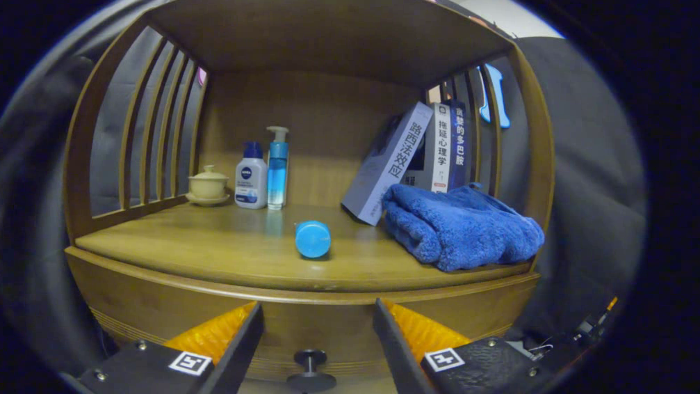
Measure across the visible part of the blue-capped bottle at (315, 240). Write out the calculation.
Real size ≈ 3.1 cm
Opposite edges: (295, 240), (331, 240)
Size in the image = 331 - 295 = 36 px
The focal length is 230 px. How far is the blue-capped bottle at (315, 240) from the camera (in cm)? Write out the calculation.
Depth = focal length · real size / size in the image = 230 · 3.1 / 36 = 19.8 cm
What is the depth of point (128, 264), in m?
0.15
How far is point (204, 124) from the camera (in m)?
0.45
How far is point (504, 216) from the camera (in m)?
0.19
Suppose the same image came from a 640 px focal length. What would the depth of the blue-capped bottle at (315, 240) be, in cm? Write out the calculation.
Depth = focal length · real size / size in the image = 640 · 3.1 / 36 = 55.1 cm
